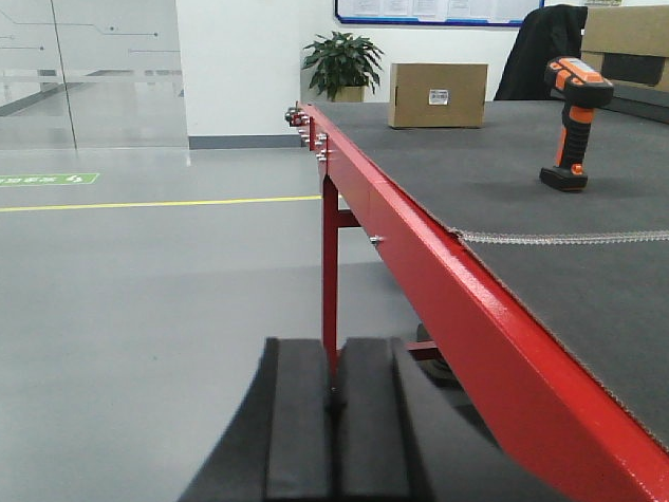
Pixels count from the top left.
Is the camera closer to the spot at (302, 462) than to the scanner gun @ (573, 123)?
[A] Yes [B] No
A
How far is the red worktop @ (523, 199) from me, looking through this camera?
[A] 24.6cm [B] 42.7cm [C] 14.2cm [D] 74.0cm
D
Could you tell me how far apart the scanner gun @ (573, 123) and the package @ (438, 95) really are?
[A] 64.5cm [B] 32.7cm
B
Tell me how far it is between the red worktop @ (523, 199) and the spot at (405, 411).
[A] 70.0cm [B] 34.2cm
A
